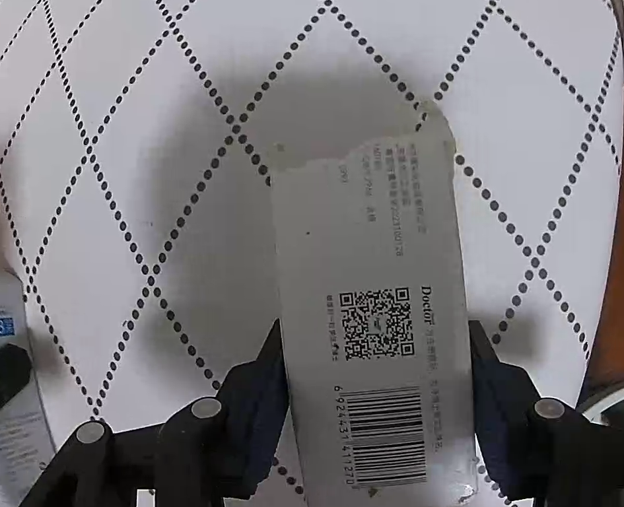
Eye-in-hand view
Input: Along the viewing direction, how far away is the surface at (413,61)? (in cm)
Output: 13.1 cm
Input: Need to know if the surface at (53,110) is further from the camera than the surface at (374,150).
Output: Yes
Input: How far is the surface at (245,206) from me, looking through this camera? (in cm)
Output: 13.6 cm
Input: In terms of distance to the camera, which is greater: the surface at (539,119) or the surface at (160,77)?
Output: The surface at (160,77)
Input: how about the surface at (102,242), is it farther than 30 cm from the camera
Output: No
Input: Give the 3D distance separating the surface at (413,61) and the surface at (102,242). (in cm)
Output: 13.4 cm
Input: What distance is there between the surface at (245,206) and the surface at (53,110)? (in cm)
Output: 11.1 cm
